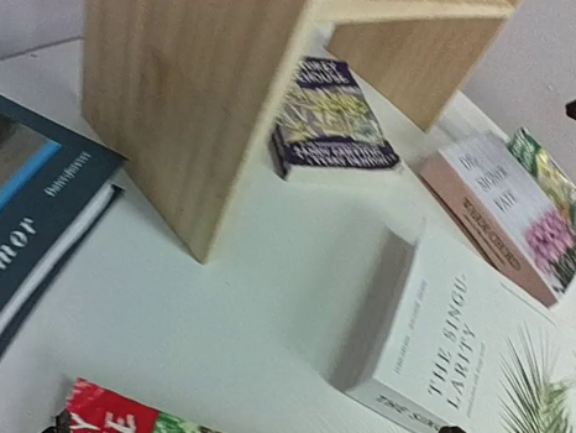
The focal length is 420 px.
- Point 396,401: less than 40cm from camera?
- Yes.
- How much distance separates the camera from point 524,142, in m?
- 0.608m.
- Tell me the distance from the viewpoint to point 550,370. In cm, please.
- 32.5cm.
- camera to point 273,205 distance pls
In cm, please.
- 37.5cm.
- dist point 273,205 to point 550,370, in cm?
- 30.5cm.
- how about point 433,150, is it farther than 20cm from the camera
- Yes.
